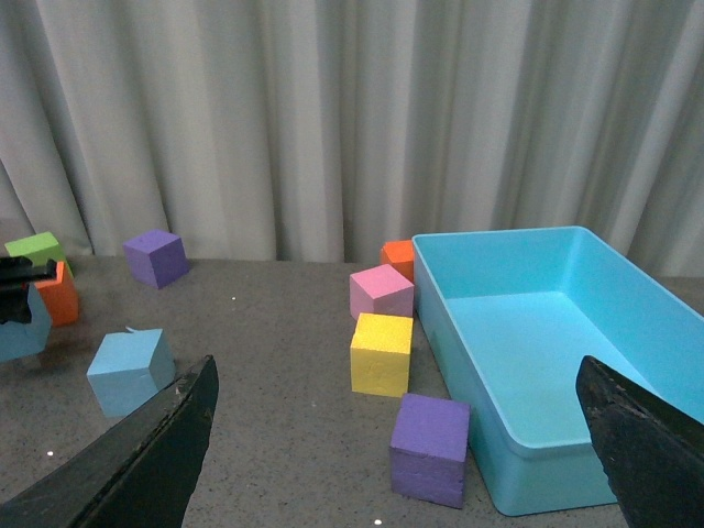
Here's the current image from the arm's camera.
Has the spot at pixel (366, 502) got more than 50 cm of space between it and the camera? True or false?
false
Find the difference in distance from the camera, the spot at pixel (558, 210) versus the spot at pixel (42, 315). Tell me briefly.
17.9 cm.
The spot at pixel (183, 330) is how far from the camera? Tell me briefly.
About 54.8 cm from the camera.
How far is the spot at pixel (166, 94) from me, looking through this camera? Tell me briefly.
Its depth is about 60.3 cm.
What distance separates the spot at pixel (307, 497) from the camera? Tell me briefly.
It's about 35.8 cm away.
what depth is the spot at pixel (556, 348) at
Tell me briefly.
Close to 50.7 cm.
